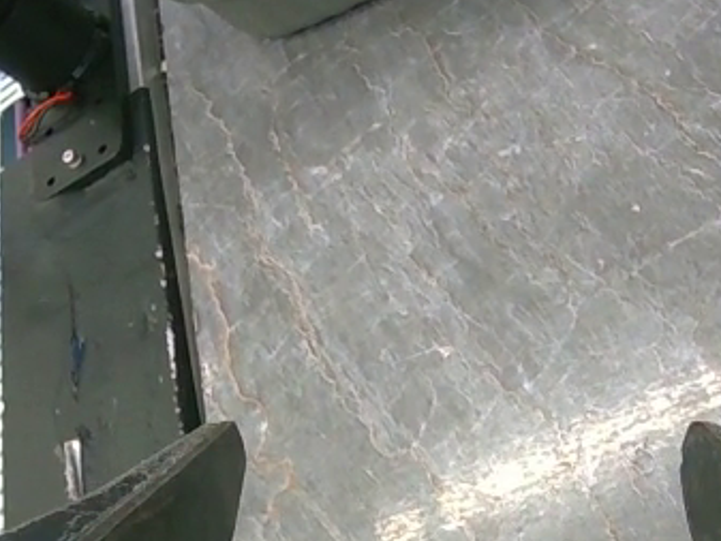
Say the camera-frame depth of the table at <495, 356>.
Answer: approximately 333 mm
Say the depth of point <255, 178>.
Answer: approximately 448 mm
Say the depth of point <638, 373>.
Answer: approximately 298 mm
